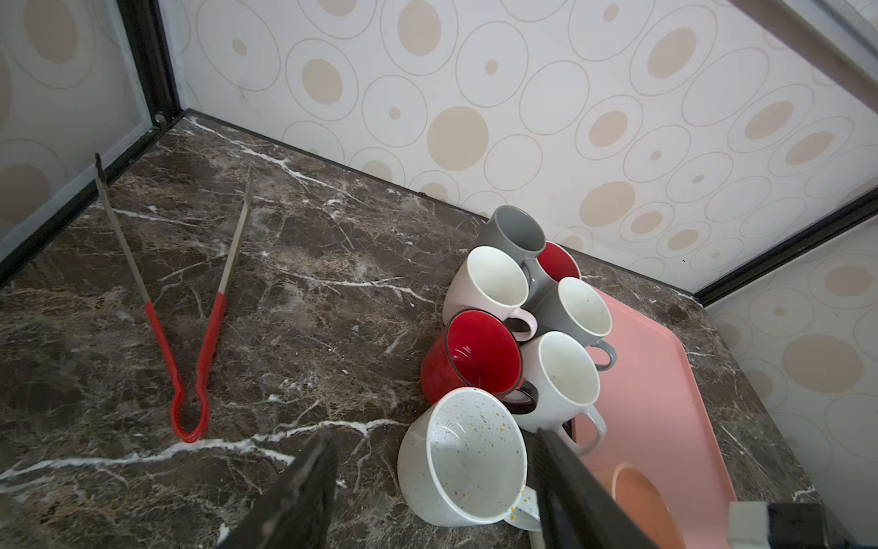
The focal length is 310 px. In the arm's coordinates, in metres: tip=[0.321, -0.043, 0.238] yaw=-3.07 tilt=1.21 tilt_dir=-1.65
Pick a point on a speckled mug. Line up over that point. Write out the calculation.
Speckled mug: at (461, 464)
Where the gripper would land: (328, 522)
Offset right in the image ≈ 0.116 m
Offset up in the image ≈ 0.044 m
Image right, in the arm's axes = (cos(yaw), sin(yaw)) = (cos(-3.07), sin(-3.07)) = (-0.997, -0.072)
Image up, in the arm's axes = (-sin(yaw), cos(yaw)) = (0.072, -0.997)
Move = offset right · image right + offset up · image up = 0.116 · (-0.997, -0.072) + 0.044 · (0.072, -0.997) = (-0.112, -0.052) m
Target = tip + move = (0.321, -0.043) + (-0.112, -0.052) = (0.209, -0.095) m
Length of the move = √((-0.112)² + (-0.052)²) = 0.123 m
Already lined up (within 0.02 m)? 0.123 ≥ 0.02, so no
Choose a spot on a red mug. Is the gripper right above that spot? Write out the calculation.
Red mug: at (473, 355)
Where the gripper would land: (328, 522)
Offset right in the image ≈ 0.136 m
Offset up in the image ≈ 0.154 m
Image right, in the arm's axes = (cos(yaw), sin(yaw)) = (cos(-3.07), sin(-3.07)) = (-0.997, -0.072)
Image up, in the arm's axes = (-sin(yaw), cos(yaw)) = (0.072, -0.997)
Move = offset right · image right + offset up · image up = 0.136 · (-0.997, -0.072) + 0.154 · (0.072, -0.997) = (-0.125, -0.163) m
Target = tip + move = (0.321, -0.043) + (-0.125, -0.163) = (0.196, -0.206) m
Length of the move = √((-0.125)² + (-0.163)²) = 0.205 m
Lined up (within 0.02 m)? 0.205 ≥ 0.02, so no
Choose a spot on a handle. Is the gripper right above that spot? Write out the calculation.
Handle: at (599, 344)
Where the gripper would land: (328, 522)
Offset right in the image ≈ 0.282 m
Offset up in the image ≈ 0.166 m
Image right, in the arm's axes = (cos(yaw), sin(yaw)) = (cos(-3.07), sin(-3.07)) = (-0.997, -0.072)
Image up, in the arm's axes = (-sin(yaw), cos(yaw)) = (0.072, -0.997)
Move = offset right · image right + offset up · image up = 0.282 · (-0.997, -0.072) + 0.166 · (0.072, -0.997) = (-0.269, -0.186) m
Target = tip + move = (0.321, -0.043) + (-0.269, -0.186) = (0.052, -0.229) m
Length of the move = √((-0.269)² + (-0.186)²) = 0.327 m
Lined up (within 0.02 m)? 0.327 ≥ 0.02, so no
